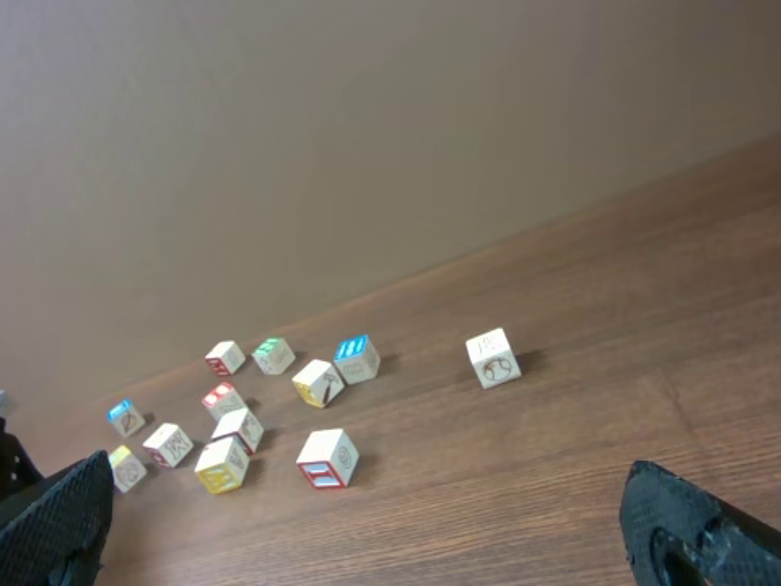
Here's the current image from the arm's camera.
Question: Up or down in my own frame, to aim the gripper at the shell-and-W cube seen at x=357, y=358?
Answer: You'd move down.

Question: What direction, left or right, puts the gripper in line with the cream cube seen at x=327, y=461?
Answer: Left for the cream cube seen at x=327, y=461.

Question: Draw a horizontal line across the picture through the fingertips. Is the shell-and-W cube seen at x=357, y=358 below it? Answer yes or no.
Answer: No.

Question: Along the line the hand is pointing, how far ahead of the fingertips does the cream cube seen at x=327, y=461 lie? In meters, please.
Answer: Roughly 0.211 meters ahead of the tips.

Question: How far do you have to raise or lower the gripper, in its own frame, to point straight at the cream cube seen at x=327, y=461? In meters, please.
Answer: It's 0.187 meters down.

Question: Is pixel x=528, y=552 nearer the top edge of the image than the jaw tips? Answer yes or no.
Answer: No.

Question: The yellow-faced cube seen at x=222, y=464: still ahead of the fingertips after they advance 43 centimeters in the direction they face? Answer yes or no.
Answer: No

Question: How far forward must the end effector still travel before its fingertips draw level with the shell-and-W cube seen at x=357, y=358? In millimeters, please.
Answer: Close to 334 millimeters.

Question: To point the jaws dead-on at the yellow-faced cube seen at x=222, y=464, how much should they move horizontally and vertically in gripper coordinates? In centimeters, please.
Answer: Move 11.9 centimeters left and 23.1 centimeters down.

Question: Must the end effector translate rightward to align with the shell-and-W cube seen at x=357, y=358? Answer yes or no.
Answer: No

